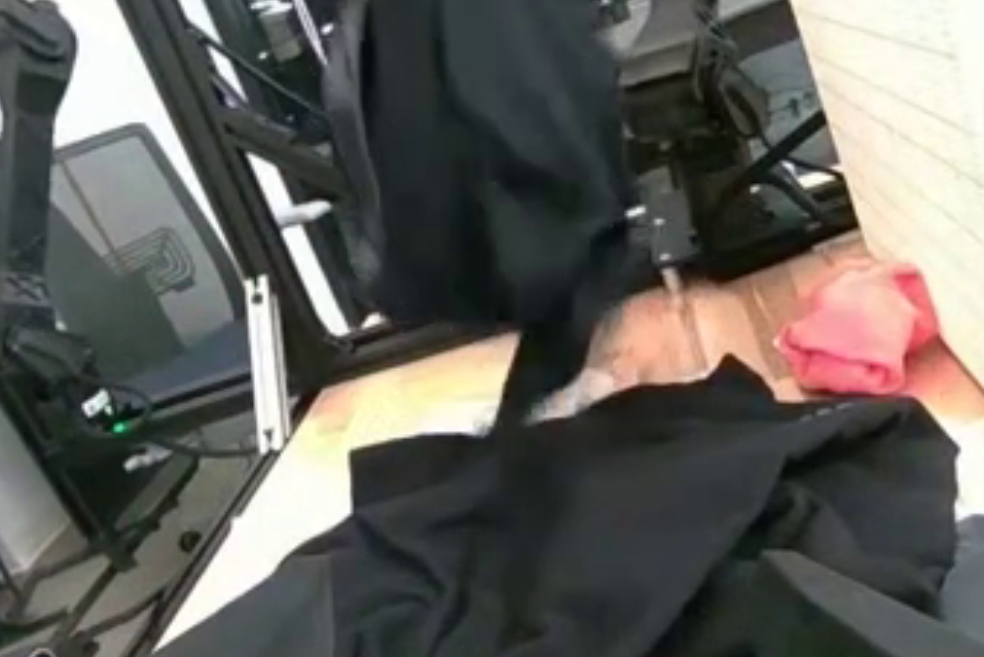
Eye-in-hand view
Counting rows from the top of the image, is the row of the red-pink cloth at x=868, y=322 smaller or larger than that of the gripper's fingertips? Smaller.
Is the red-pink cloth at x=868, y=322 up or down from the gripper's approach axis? Down.
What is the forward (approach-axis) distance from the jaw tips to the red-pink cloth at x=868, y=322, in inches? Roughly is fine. ~14 in.
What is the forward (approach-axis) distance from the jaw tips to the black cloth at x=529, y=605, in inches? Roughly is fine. ~7 in.
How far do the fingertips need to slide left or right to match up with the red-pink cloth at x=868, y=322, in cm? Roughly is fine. Right: 19 cm.
